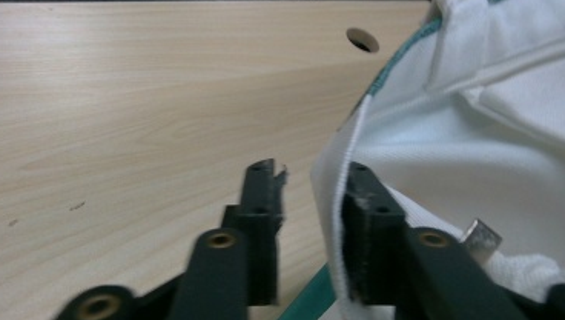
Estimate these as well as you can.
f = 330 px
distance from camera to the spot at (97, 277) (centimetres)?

18.7 centimetres

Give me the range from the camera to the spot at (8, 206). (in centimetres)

19.1 centimetres

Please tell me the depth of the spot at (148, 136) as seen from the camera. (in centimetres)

24.8 centimetres

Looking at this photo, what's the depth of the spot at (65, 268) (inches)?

7.3 inches

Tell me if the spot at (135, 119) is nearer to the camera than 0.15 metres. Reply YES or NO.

NO

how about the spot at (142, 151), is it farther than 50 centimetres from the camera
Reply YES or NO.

NO

